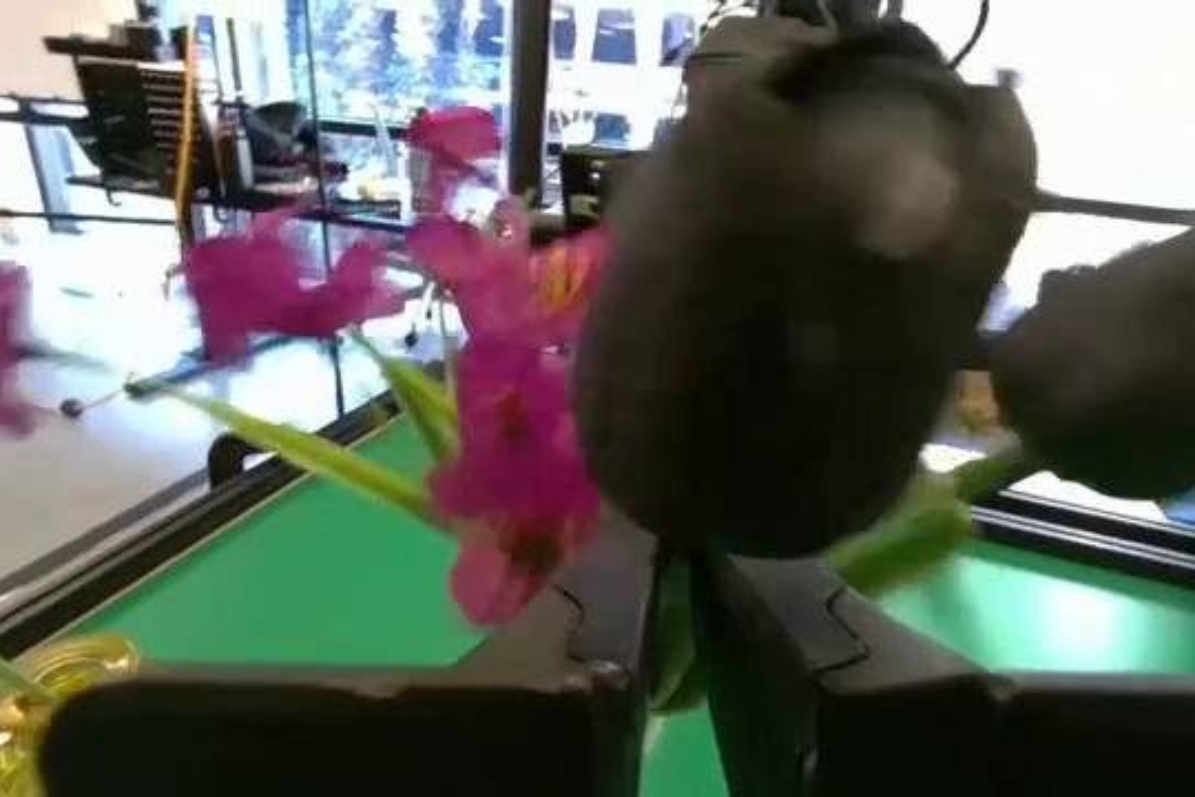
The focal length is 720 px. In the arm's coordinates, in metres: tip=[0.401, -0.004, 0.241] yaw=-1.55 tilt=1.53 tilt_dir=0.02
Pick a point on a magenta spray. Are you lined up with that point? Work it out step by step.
Magenta spray: pixel (490, 421)
Spot straight below the gripper: below the image
Error right in the image ≈ -0.030 m
Error up in the image ≈ 0.007 m
Image right, in the arm's axes = (cos(yaw), sin(yaw)) = (cos(-1.55), sin(-1.55)) = (0.021, -1.000)
Image up, in the arm's axes = (-sin(yaw), cos(yaw)) = (1.000, 0.021)
Move = error right × image right + error up × image up = -0.030 × (0.021, -1.000) + 0.007 × (1.000, 0.021) = (0.006, 0.030) m
Target = tip + move = (0.401, -0.004) + (0.006, 0.030) = (0.407, 0.026) m
Length of the move = √(0.006² + 0.030²) = 0.031 m
Lined up (within 0.02 m)? 0.031 ≥ 0.02, so no
